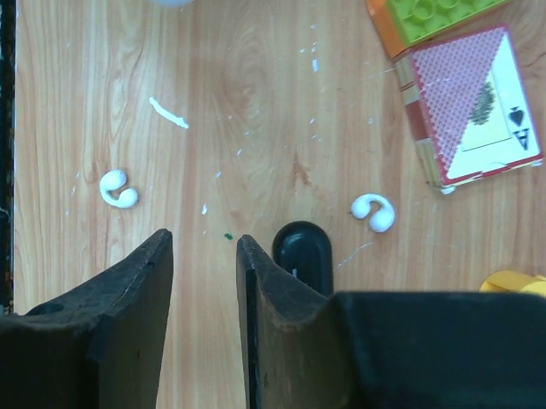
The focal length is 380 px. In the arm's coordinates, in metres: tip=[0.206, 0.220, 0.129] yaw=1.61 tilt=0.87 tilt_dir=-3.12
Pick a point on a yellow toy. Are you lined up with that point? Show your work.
Yellow toy: pixel (508, 281)
Spot straight below the gripper: (209, 220)
Offset right in the image ≈ 0.196 m
Offset up in the image ≈ -0.040 m
Image right, in the arm's axes = (cos(yaw), sin(yaw)) = (cos(1.61), sin(1.61)) = (-0.039, 0.999)
Image up, in the arm's axes = (-sin(yaw), cos(yaw)) = (-0.999, -0.039)
Move = offset right × image right + offset up × image up = 0.196 × (-0.039, 0.999) + (-0.040) × (-0.999, -0.039) = (0.032, 0.197) m
Target = tip + move = (0.206, 0.220) + (0.032, 0.197) = (0.238, 0.417) m
Distance to move = √(0.032² + 0.197²) = 0.200 m
Lined up (within 0.02 m)? 0.200 ≥ 0.02, so no
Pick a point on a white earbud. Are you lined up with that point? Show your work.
White earbud: pixel (381, 220)
Spot straight below the gripper: (209, 220)
Offset right in the image ≈ 0.114 m
Offset up in the image ≈ 0.001 m
Image right, in the arm's axes = (cos(yaw), sin(yaw)) = (cos(1.61), sin(1.61)) = (-0.039, 0.999)
Image up, in the arm's axes = (-sin(yaw), cos(yaw)) = (-0.999, -0.039)
Move = offset right × image right + offset up × image up = 0.114 × (-0.039, 0.999) + 0.001 × (-0.999, -0.039) = (-0.005, 0.114) m
Target = tip + move = (0.206, 0.220) + (-0.005, 0.114) = (0.201, 0.334) m
Distance to move = √((-0.005)² + 0.114²) = 0.114 m
Lined up (within 0.02 m)? 0.114 ≥ 0.02, so no
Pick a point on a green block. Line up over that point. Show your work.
Green block: pixel (428, 9)
Spot straight below the gripper: (209, 220)
Offset right in the image ≈ 0.135 m
Offset up in the image ≈ 0.130 m
Image right, in the arm's axes = (cos(yaw), sin(yaw)) = (cos(1.61), sin(1.61)) = (-0.039, 0.999)
Image up, in the arm's axes = (-sin(yaw), cos(yaw)) = (-0.999, -0.039)
Move = offset right × image right + offset up × image up = 0.135 × (-0.039, 0.999) + 0.130 × (-0.999, -0.039) = (-0.135, 0.130) m
Target = tip + move = (0.206, 0.220) + (-0.135, 0.130) = (0.071, 0.350) m
Distance to move = √((-0.135)² + 0.130²) = 0.187 m
Lined up before moving (within 0.02 m)? 0.187 ≥ 0.02, so no
